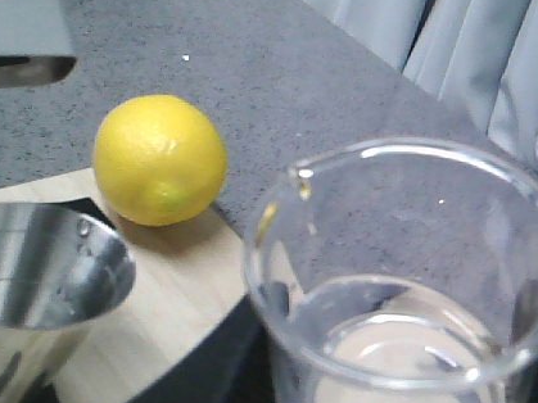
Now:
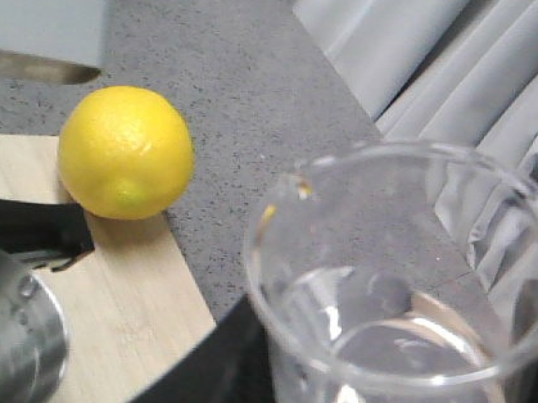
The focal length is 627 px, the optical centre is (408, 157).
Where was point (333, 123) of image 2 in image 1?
[360, 84]
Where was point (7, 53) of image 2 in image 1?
moved
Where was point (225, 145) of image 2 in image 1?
[259, 133]
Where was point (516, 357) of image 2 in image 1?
moved
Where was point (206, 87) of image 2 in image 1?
[226, 86]
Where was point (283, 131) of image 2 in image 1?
[312, 105]
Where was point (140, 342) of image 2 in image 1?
hidden
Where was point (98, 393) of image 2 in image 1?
hidden
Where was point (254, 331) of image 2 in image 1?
on the gripper
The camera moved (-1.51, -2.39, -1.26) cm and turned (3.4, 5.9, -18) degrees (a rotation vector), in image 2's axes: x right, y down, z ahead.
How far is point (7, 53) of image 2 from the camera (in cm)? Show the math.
Match in image 1: it moved, so can't triangulate
Depth ≈ 13.3 cm
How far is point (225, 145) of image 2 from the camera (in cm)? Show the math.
Match in image 1: (259, 133)
Lens distortion: small
Corrected for the turn = (259, 133) rotated by (-3.4, -5.9, 18) degrees = (200, 113)
Parallax in y = 113 − 145 = -32 px
Pixels from centre = 113 − 157 = -44 px
Depth = (focal length × move down − pixels from centre × move ahead) / parallax = (627 × (-2.39) − (-44) × (-1.26)) / (-32) = (-1498.53 − 55.44) / (-32) = -1553.97 / (-32) = 48.6 cm
